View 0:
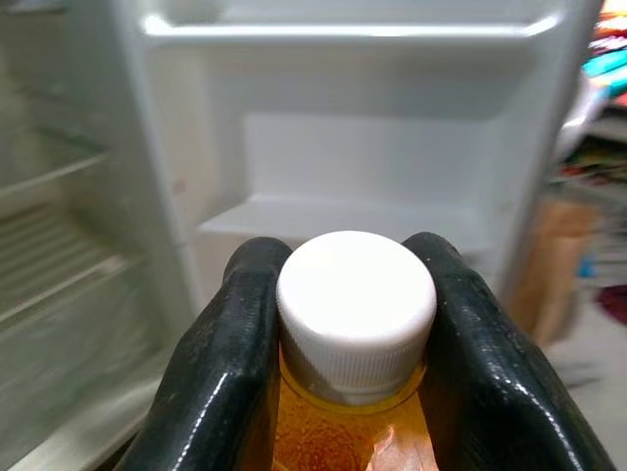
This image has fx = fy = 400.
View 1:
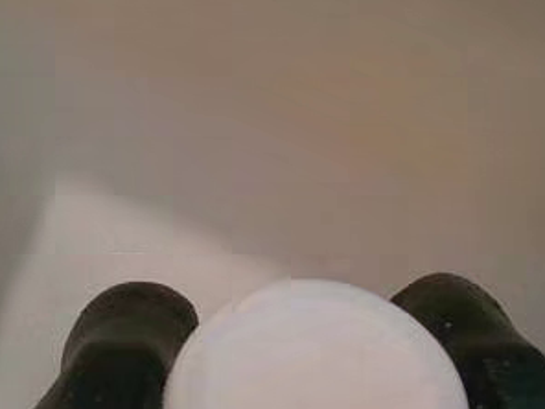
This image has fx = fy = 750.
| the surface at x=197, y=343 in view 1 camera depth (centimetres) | 7.0 |
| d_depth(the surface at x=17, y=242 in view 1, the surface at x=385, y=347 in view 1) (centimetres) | 12.4 |
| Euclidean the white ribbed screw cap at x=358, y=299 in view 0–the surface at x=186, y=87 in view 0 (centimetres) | 39.2 |
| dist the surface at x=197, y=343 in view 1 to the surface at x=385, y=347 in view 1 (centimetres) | 1.8 |
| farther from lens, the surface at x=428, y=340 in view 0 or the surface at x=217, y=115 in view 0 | surface at x=217, y=115 in view 0 |
